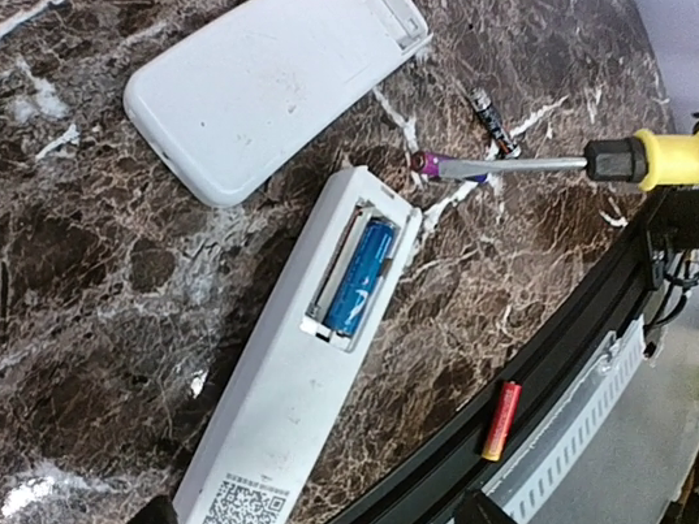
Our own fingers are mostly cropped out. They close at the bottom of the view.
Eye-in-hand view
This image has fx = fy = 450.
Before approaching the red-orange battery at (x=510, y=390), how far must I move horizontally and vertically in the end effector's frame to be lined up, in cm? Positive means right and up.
10.6, -5.5

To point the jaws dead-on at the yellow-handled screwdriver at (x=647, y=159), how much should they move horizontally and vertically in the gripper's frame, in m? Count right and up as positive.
0.099, 0.078

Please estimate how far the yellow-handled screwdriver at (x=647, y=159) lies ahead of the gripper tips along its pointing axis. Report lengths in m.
0.047

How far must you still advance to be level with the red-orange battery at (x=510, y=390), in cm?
11.4

